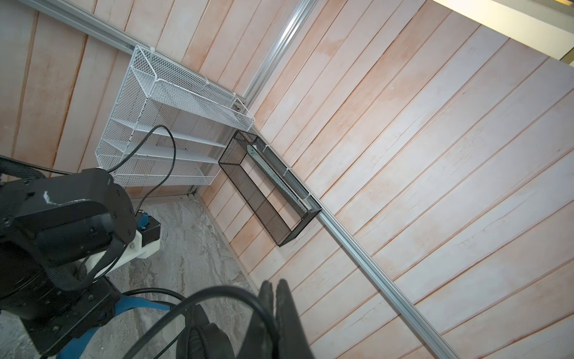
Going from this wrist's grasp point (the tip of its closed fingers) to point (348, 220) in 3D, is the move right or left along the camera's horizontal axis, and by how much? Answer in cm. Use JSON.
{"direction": "right", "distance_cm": 22.9}

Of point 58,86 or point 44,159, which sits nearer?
point 58,86

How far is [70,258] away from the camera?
17.4cm

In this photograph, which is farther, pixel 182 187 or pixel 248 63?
pixel 182 187

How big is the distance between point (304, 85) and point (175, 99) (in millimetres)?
412

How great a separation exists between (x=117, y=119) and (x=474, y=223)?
89.0cm

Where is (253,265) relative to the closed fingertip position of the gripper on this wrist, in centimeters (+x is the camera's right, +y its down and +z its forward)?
(-7.2, 26.9, 67.1)

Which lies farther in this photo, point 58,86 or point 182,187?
point 182,187

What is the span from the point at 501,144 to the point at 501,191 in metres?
0.10

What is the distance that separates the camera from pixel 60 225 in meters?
0.16

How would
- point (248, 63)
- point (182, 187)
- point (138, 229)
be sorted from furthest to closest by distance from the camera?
point (182, 187)
point (248, 63)
point (138, 229)

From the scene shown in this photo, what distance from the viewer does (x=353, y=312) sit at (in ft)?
1.93

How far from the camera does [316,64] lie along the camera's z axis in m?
0.66

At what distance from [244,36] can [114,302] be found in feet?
2.18

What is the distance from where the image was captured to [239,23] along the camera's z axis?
1.896 feet

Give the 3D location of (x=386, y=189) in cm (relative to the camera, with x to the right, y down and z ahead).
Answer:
(31.5, 3.6, 55.6)

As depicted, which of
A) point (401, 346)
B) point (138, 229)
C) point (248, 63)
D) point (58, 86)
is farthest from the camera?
point (248, 63)

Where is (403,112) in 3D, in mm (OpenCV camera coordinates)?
(350, -157, 537)

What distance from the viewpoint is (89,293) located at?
22.5 centimetres

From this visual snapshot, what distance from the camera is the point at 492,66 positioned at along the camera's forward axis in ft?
1.48

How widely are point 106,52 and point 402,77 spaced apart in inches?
28.28

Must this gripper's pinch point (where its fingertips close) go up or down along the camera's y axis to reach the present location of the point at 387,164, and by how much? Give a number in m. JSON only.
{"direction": "up", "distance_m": 0.080}

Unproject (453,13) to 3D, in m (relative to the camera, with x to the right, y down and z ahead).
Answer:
(0.436, -0.363, 0.483)

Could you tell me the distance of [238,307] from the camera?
627 millimetres

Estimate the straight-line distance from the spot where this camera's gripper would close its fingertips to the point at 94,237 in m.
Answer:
0.17

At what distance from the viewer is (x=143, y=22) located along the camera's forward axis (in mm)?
447
